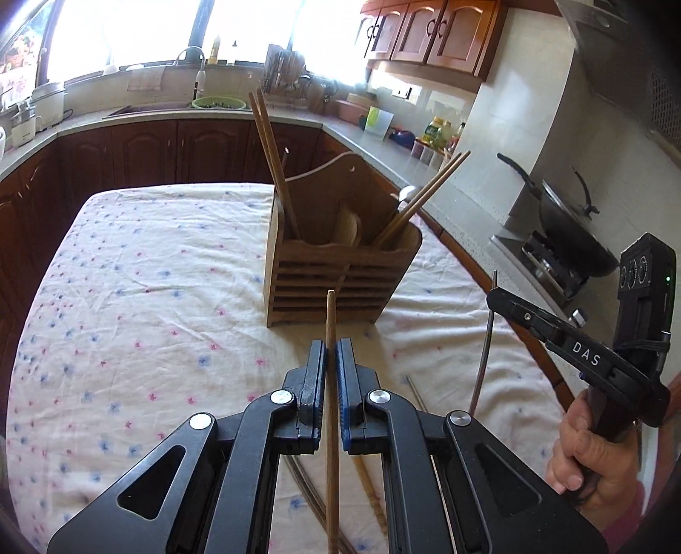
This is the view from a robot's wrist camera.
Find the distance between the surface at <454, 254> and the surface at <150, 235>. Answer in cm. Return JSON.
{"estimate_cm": 61.4}
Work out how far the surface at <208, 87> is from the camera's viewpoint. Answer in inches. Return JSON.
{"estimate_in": 45.7}
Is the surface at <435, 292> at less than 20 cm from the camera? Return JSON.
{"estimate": false}
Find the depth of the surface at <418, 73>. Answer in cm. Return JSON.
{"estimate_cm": 107.6}
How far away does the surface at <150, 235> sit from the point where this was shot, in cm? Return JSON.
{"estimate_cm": 34.1}
